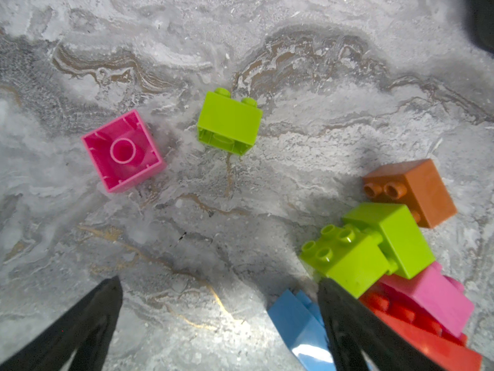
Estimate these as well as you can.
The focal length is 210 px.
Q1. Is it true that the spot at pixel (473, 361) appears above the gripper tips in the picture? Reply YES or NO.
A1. NO

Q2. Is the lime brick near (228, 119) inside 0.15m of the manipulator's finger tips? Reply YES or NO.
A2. YES

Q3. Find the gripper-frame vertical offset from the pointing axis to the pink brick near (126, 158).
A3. up 0.041m

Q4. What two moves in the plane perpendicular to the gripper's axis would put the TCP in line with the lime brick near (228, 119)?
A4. right 0.005m, up 0.061m

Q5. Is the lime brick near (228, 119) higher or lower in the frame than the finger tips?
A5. higher

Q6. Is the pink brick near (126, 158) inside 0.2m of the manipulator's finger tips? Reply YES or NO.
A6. YES

